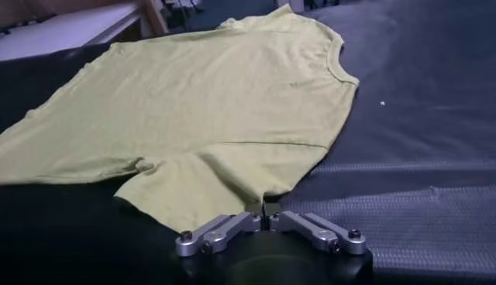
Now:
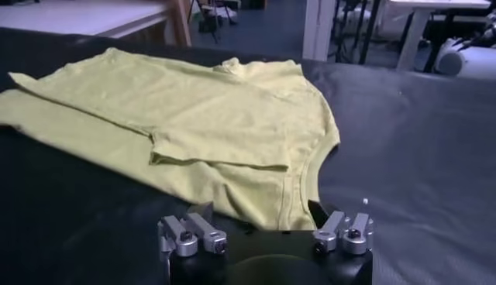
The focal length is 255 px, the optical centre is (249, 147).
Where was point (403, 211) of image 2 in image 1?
[415, 103]
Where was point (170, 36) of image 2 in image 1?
[147, 33]
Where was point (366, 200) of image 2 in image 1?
[382, 104]
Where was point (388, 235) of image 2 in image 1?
[408, 123]
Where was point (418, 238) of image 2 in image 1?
[433, 118]
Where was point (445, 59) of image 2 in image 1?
out of view
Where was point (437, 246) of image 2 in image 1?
[450, 119]
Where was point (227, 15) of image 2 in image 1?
[192, 5]
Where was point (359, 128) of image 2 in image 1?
[358, 54]
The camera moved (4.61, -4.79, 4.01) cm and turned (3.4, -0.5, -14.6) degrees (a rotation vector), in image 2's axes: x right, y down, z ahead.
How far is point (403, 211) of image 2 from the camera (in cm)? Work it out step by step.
Same point in image 1: (415, 103)
Lens distortion: small
With the camera's turn undone = (415, 103) rotated by (-3.4, 0.5, 14.6) degrees = (421, 162)
Disparity in y = 162 − 211 = -49 px
Pixels from centre = 162 − 147 = 15 px
Depth = (focal length × move down − pixels from centre × move ahead) ÷ disparity = (255 × (-4.79) − 15 × 4.01) ÷ (-49) = (-1221.45 − 60.15) ÷ (-49) = -1281.6 ÷ (-49) = 26.2 cm
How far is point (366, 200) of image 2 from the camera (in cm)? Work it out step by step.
Same point in image 1: (382, 104)
Lens distortion: small
With the camera's turn undone = (382, 104) rotated by (-3.4, 0.5, 14.6) degrees = (389, 154)
Disparity in y = 154 − 200 = -46 px
Pixels from centre = 154 − 147 = 7 px
Depth = (focal length × move down − pixels from centre × move ahead) ÷ disparity = (255 × (-4.79) − 7 × 4.01) ÷ (-46) = (-1221.45 − 28.07) ÷ (-46) = -1249.52 ÷ (-46) = 27.2 cm
